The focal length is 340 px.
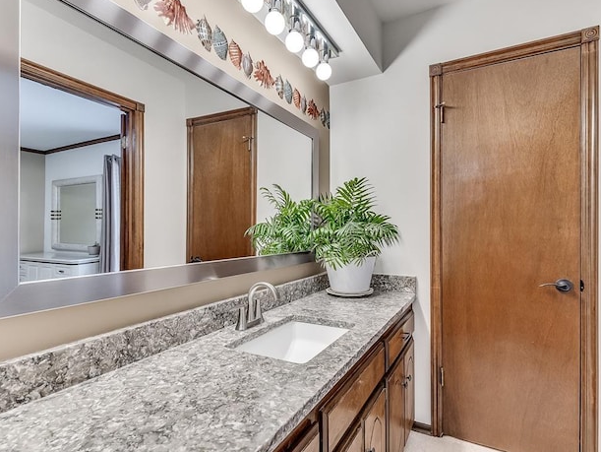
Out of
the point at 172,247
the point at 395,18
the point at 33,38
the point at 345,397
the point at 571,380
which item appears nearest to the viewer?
the point at 33,38

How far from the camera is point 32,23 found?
0.84m

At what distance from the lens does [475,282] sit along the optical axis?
1899 millimetres

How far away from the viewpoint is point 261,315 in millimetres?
1432

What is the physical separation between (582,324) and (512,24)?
1.57 metres

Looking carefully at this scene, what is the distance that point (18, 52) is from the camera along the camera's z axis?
812 mm

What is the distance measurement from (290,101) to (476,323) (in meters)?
1.63

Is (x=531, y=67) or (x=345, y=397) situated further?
(x=531, y=67)

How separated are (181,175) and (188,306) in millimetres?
479

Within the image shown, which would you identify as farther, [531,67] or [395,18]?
[395,18]

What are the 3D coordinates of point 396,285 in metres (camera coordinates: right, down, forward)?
(0.59, 0.36, 2.09)

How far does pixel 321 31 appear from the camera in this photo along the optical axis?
5.74 feet

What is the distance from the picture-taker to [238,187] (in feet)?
5.16

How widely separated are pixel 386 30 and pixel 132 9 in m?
1.62

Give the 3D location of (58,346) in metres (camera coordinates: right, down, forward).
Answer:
(-0.61, 0.30, 0.88)

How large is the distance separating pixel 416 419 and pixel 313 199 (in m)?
1.45

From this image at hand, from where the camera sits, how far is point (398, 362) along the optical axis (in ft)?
5.33

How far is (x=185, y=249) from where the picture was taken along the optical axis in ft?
4.22

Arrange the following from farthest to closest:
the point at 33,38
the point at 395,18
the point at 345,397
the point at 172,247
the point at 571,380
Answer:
1. the point at 395,18
2. the point at 571,380
3. the point at 172,247
4. the point at 345,397
5. the point at 33,38

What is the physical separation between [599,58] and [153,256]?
7.07 ft

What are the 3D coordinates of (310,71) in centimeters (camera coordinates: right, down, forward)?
(6, -101, 224)

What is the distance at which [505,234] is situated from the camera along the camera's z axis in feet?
5.99
